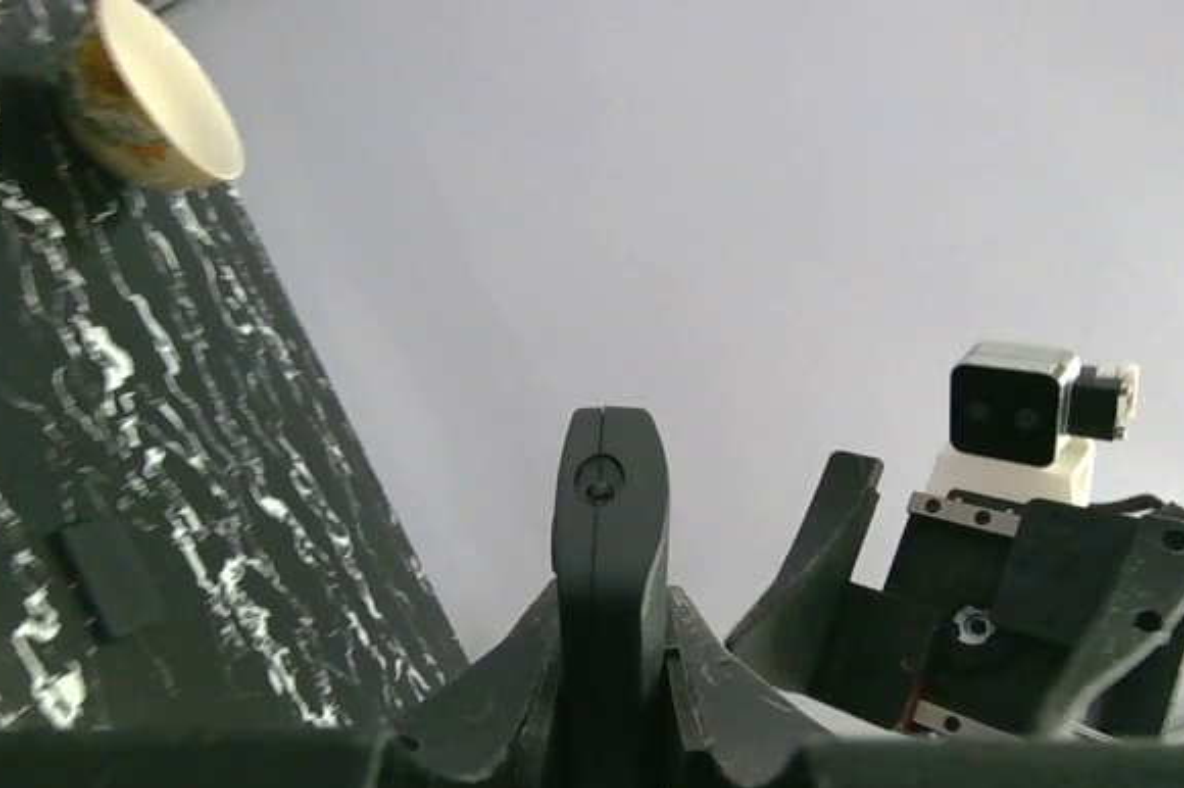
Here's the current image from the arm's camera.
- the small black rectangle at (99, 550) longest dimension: 5.6 cm
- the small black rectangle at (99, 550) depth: 37.5 cm
